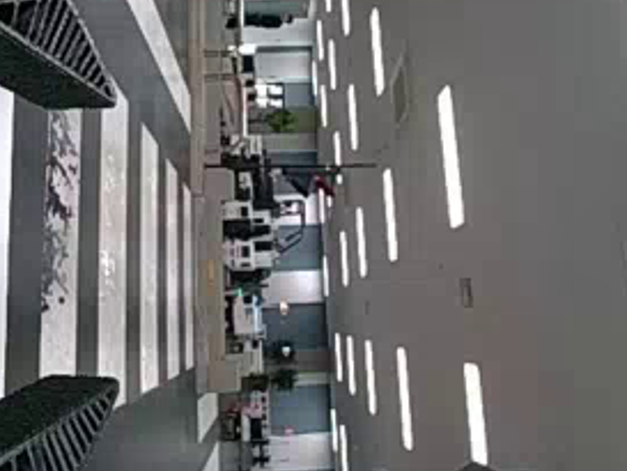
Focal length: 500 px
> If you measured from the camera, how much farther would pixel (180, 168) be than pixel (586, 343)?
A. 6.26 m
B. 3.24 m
B
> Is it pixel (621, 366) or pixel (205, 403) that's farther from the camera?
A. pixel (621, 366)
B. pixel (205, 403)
B
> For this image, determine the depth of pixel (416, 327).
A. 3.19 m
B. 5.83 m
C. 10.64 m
B
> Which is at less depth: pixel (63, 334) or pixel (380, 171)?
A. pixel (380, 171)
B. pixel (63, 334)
B
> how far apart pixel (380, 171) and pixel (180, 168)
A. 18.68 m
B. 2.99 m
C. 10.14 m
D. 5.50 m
B
